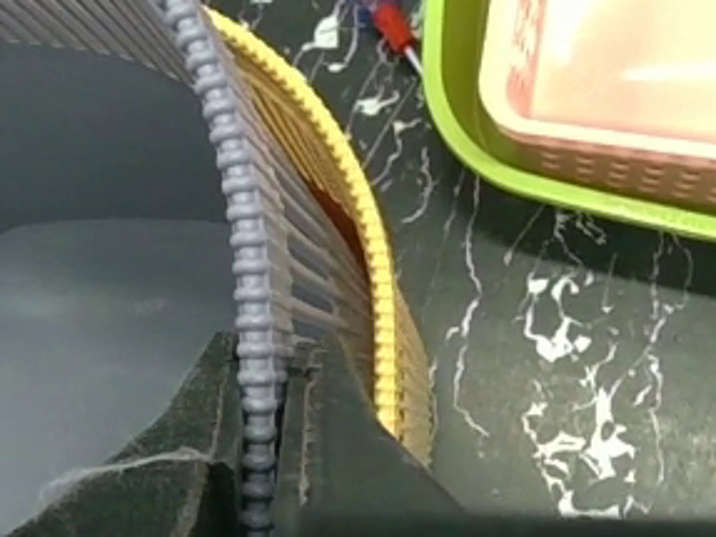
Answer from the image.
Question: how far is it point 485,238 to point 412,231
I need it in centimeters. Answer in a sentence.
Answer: The distance of point 485,238 from point 412,231 is about 3.6 cm.

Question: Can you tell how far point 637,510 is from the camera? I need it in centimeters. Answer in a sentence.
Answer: Along the camera's viewing axis, point 637,510 is 48.9 cm out.

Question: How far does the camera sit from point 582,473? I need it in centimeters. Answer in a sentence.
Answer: From the lens, point 582,473 is about 49.7 cm away.

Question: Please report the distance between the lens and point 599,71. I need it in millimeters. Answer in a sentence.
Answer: The estimated depth of point 599,71 from the camera is 489 mm.

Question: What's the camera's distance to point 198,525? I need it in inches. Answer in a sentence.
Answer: Measured from the camera, point 198,525 is 3.3 in away.

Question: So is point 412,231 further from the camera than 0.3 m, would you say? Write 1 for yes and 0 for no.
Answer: 1

